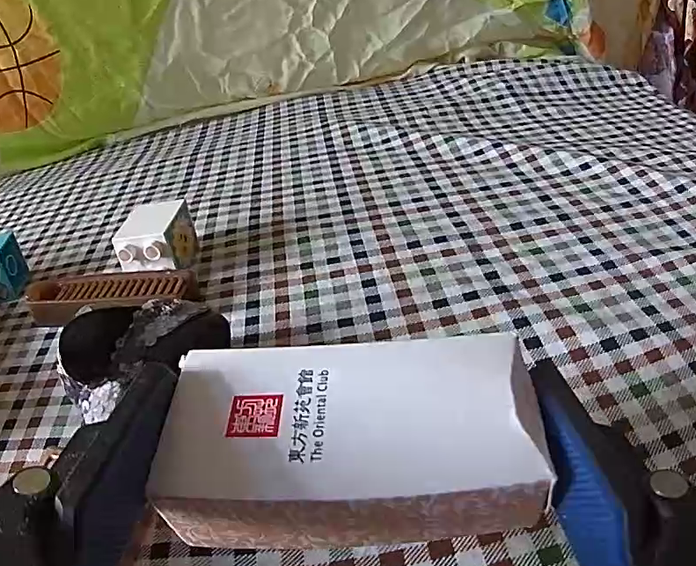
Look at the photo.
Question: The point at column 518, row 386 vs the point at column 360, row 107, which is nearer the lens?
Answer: The point at column 518, row 386.

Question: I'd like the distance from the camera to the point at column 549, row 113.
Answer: 39.8 cm.

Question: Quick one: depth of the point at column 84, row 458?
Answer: 8.1 cm.

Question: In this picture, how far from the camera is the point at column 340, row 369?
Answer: 11.2 cm.

